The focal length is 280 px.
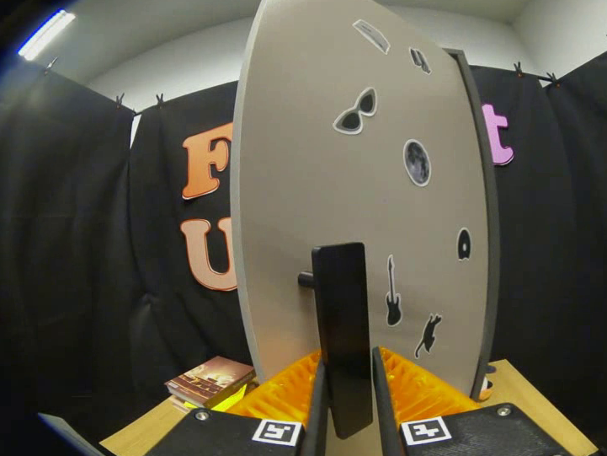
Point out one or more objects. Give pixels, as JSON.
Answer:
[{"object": "wooden floor board", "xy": [146, 436]}]

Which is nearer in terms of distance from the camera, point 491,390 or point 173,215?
point 491,390

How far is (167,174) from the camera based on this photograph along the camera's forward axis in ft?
3.20

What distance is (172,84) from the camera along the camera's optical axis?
3.570ft

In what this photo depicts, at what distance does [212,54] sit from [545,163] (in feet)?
5.26

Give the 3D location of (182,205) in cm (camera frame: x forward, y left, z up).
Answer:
(94.4, 44.9, 9.6)

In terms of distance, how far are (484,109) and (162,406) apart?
157.7 centimetres

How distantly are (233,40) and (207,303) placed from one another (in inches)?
54.30

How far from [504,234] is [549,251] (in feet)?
0.70

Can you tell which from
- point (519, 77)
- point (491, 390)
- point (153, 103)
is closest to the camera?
point (491, 390)

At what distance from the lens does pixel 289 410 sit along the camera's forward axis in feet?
0.27

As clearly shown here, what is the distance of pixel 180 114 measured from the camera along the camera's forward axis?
3.282 feet

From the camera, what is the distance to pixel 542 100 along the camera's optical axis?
70.0 centimetres

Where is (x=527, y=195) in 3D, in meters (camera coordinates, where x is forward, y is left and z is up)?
(0.747, -0.793, 0.147)

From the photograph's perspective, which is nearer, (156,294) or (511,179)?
(511,179)

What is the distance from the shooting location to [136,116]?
41.73 inches

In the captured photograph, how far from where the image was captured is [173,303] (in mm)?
926

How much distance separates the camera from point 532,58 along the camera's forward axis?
0.72 metres
